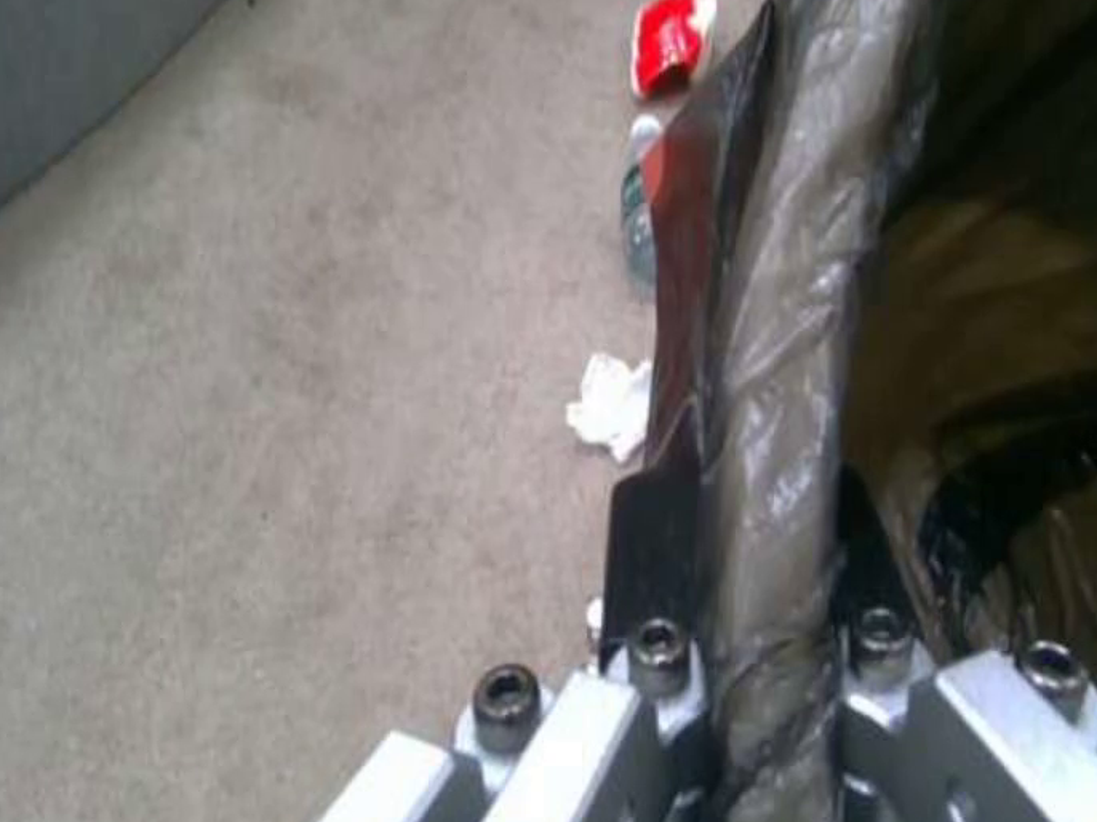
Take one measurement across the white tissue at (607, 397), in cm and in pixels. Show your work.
Actual size ≈ 7.1 cm
Endpoints: (602, 448), (612, 357)
Size in the image = √((612 - 602)² + (448 - 357)²) = 92 px
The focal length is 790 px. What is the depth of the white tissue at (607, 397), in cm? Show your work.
Depth = focal length × actual size / size in the image = 790 × 7.1 / 92 = 61.0 cm
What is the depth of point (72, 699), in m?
0.448
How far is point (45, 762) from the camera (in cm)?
42.7
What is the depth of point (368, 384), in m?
0.611
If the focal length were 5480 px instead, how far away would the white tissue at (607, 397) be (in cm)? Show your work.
Depth = focal length × actual size / size in the image = 5480 × 7.1 / 92 = 422.9 cm
